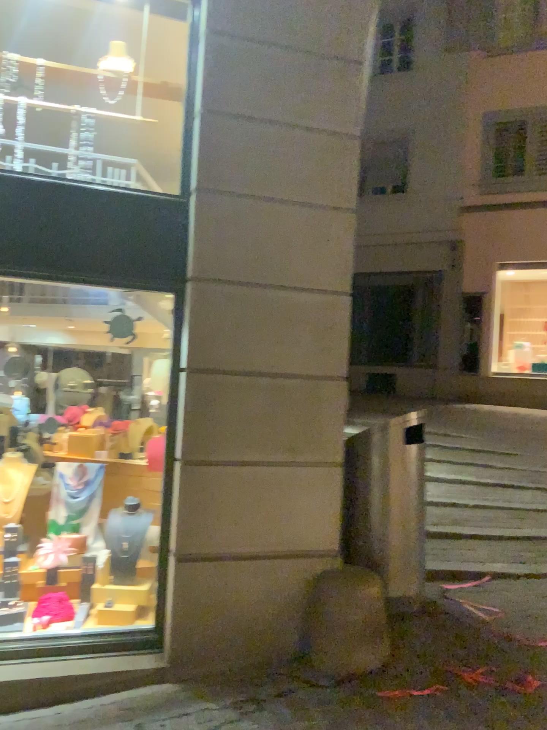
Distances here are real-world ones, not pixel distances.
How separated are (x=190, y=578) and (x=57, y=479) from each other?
1.25 m

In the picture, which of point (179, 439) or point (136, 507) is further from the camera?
point (136, 507)

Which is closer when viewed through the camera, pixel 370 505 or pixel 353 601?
pixel 353 601

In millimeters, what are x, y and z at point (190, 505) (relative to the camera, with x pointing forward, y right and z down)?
(3105, -417, 755)

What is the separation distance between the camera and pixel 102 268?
315 cm

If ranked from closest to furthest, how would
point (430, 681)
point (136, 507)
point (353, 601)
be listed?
1. point (430, 681)
2. point (353, 601)
3. point (136, 507)

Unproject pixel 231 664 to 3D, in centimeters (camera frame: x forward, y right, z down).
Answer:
(311, -21, 157)

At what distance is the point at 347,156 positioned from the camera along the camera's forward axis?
339 cm

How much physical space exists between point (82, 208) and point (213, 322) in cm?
89

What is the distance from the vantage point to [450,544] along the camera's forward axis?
451 cm

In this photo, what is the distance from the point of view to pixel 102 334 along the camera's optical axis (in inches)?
126

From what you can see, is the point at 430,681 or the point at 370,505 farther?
the point at 370,505

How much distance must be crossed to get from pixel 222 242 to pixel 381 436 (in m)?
1.46

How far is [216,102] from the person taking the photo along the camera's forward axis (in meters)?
3.18

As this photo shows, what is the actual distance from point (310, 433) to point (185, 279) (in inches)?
41.8

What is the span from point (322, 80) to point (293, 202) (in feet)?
2.32

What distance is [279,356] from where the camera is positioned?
3264mm

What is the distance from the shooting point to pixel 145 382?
10.8ft

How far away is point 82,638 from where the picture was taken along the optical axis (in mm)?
3057

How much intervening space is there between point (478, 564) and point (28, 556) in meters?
2.95

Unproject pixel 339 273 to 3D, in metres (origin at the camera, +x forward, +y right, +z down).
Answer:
(3.35, 0.37, -0.46)

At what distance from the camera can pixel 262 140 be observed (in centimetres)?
325

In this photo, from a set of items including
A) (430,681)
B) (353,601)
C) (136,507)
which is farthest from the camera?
(136,507)
